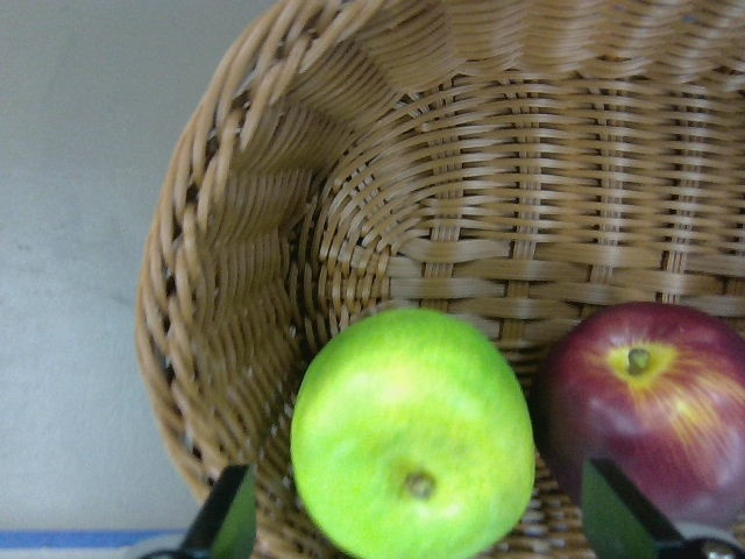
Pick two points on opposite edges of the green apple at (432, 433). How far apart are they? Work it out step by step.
True size ≈ 7.5 cm
Edge pixels: (291, 433), (531, 433)
Apparent size = 531 - 291 = 240 px
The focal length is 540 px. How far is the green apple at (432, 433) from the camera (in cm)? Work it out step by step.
Depth = focal length · true size / apparent size = 540 · 7.5 / 240 = 16.9 cm
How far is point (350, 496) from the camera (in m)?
0.164
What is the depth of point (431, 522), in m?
0.162
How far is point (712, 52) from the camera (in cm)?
19.5
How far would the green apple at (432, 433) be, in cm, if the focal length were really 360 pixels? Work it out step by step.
Depth = focal length · true size / apparent size = 360 · 7.5 / 240 = 11.2 cm
